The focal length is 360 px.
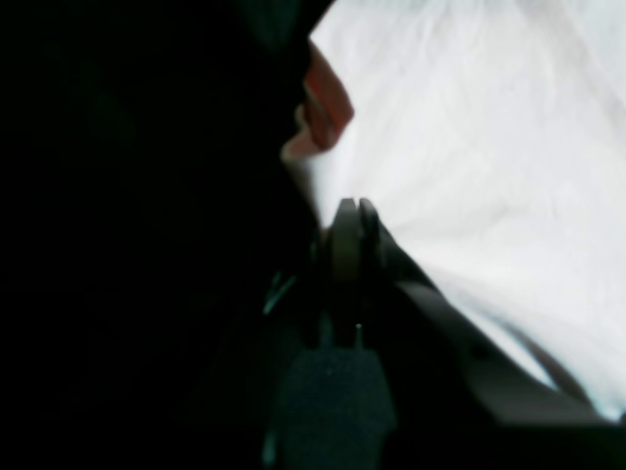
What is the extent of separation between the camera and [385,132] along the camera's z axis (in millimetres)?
130

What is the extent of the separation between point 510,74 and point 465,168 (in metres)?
0.044

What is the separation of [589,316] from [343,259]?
5.39 inches

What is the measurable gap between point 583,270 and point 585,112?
0.071 meters

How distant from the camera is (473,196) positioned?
0.459ft

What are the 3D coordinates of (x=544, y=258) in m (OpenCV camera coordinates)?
(0.102, 0.010, 0.149)

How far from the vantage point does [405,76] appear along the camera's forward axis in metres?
0.130

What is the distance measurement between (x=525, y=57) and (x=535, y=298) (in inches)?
4.04

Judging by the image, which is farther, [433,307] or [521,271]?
[521,271]

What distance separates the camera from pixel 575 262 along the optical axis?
152 mm

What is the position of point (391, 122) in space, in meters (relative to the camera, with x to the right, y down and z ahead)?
(0.030, -0.042, 0.130)

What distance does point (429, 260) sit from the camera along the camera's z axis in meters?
0.137

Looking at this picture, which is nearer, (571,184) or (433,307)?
(433,307)

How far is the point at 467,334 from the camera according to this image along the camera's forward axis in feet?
0.208

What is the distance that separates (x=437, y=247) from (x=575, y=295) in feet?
0.247

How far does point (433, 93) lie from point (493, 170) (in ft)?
0.132

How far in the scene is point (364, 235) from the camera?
0.327 feet

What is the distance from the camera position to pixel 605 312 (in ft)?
0.514

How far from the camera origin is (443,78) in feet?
0.440

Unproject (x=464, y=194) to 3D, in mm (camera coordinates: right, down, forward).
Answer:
(61, -16, 139)
